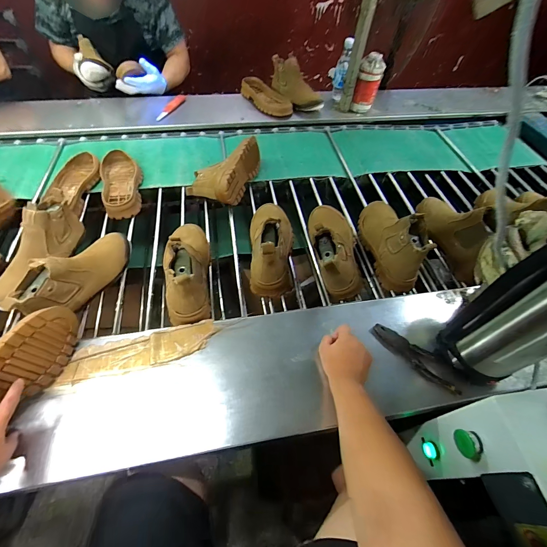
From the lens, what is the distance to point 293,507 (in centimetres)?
99.9

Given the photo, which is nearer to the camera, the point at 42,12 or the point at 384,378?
the point at 384,378

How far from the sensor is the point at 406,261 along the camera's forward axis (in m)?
0.684

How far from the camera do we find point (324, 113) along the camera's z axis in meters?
1.279

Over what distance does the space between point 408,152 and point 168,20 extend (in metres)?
1.216

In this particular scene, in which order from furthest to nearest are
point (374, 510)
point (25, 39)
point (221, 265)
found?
point (25, 39) → point (221, 265) → point (374, 510)

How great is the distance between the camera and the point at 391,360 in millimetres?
610

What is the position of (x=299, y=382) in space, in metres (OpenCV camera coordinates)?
(0.050, 0.209, 0.562)

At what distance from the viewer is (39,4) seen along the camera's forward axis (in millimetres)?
1255

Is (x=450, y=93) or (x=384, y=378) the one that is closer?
(x=384, y=378)

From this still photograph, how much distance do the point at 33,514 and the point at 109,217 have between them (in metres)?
1.073

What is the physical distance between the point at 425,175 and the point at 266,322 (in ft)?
2.799

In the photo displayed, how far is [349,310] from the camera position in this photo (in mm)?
657

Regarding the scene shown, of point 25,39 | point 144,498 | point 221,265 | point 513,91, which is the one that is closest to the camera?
point 144,498

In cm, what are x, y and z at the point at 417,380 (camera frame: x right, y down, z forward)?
(28.9, 21.5, 59.1)

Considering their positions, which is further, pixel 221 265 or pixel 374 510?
pixel 221 265

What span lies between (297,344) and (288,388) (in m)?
0.089

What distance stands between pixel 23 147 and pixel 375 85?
1362 mm

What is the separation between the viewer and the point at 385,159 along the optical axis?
3.698 ft

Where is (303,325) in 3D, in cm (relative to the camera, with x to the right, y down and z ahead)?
(6.5, 11.2, 63.9)

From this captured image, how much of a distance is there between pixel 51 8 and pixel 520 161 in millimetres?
2096

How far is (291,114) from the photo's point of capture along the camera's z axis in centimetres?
123.0

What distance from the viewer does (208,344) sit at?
60.0cm
